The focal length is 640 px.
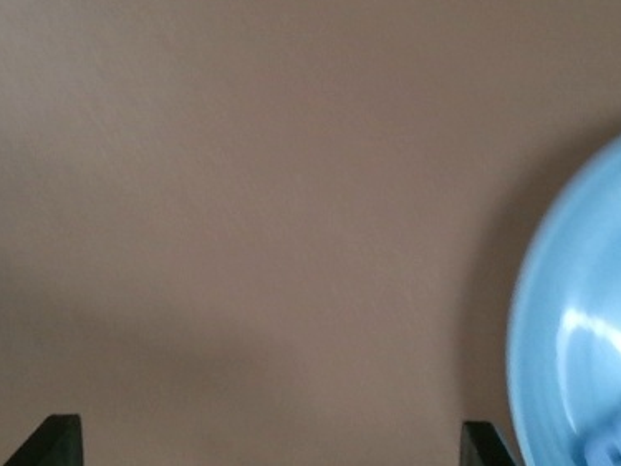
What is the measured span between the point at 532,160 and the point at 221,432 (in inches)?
6.46

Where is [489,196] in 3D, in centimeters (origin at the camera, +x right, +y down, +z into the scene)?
(7.2, -1.5, 25.9)

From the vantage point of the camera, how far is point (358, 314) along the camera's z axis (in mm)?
253

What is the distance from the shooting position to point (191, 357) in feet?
0.816

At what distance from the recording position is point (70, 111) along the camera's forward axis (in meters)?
0.252

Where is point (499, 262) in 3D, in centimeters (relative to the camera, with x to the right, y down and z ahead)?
(7.6, 1.2, 25.8)

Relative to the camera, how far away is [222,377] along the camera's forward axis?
0.817 feet

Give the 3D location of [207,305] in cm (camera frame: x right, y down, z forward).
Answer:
(-4.0, 2.8, 25.0)

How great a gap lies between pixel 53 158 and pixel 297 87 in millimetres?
100

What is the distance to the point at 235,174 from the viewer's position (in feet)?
0.833

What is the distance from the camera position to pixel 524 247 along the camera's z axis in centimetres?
25.9

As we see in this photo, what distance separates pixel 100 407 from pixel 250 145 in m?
0.116

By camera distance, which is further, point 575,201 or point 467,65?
point 467,65

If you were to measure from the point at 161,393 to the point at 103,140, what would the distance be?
101mm

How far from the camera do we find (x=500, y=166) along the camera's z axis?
26.0 centimetres

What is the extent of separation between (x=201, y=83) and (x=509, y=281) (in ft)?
0.481

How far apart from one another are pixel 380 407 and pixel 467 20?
16.1 centimetres

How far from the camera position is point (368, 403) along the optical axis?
0.251 metres

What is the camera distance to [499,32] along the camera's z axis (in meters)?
0.263

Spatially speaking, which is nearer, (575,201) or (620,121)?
(575,201)
